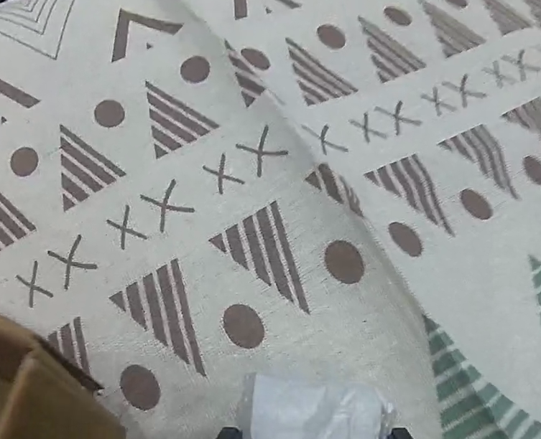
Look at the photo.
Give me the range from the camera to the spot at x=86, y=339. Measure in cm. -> 20.0 centimetres
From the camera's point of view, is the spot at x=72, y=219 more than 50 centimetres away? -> no
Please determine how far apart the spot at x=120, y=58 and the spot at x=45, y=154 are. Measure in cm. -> 6.5 centimetres
